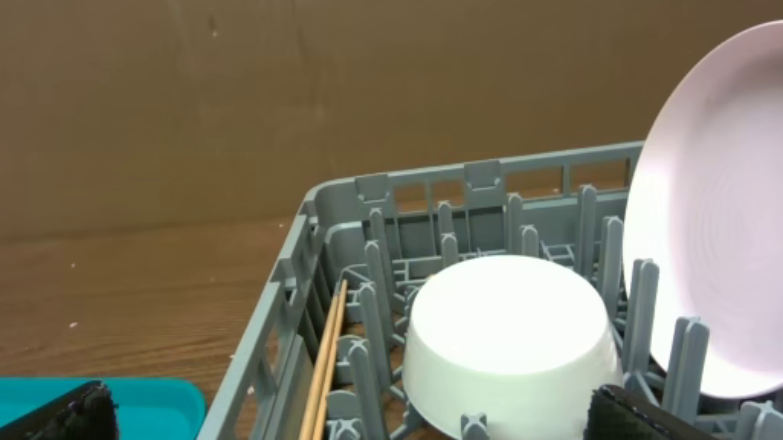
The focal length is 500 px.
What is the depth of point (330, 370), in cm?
34.4
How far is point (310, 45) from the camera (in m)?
0.561
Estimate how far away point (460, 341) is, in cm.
24.0
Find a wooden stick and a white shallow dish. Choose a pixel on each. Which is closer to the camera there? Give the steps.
Wooden stick: at (331, 361), depth ≈ 35.3 cm
White shallow dish: at (736, 210), depth ≈ 26.1 cm
Depths: 26.1 < 35.3
Answer: white shallow dish
